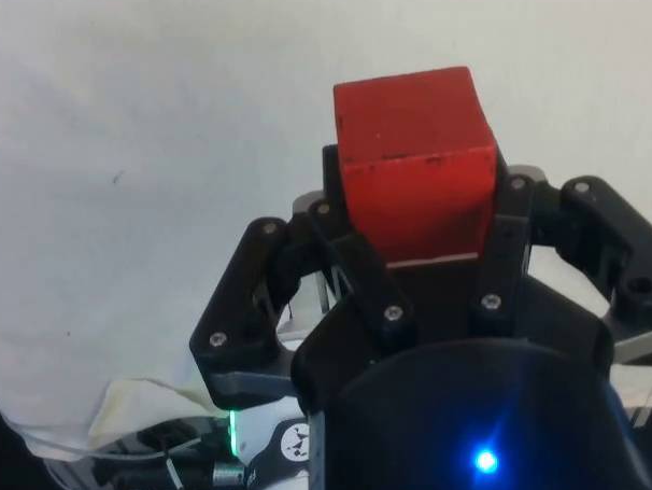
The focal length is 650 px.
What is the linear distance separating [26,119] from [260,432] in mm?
352

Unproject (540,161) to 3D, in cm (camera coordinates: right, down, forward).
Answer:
(18.5, -7.2, 56.5)

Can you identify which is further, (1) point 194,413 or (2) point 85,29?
(1) point 194,413

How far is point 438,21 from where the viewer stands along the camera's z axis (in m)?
0.467

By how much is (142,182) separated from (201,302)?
157 mm

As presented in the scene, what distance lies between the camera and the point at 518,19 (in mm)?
473

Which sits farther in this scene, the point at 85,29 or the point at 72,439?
the point at 72,439

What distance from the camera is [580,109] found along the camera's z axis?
532mm

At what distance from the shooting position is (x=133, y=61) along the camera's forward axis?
46.7cm

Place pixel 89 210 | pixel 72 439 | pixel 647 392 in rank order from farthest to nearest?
pixel 647 392 > pixel 72 439 > pixel 89 210

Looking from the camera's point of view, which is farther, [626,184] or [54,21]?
[626,184]

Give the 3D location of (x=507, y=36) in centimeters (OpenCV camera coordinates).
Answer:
(13.2, -15.2, 48.1)

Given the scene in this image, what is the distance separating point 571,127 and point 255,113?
0.260 metres

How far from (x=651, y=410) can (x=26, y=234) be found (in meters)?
0.798

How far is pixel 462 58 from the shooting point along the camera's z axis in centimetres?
49.0

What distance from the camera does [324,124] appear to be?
518mm

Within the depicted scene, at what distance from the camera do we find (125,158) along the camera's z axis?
52.3cm

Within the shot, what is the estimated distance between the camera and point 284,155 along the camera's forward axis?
0.535 m

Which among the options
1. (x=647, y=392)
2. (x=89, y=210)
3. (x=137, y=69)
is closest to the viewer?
(x=137, y=69)

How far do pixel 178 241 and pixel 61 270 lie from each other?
0.366 ft

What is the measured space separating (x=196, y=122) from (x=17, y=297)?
0.874ft

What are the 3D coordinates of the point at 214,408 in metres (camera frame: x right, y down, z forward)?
(-0.124, 0.182, 0.727)

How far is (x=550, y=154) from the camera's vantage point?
562mm
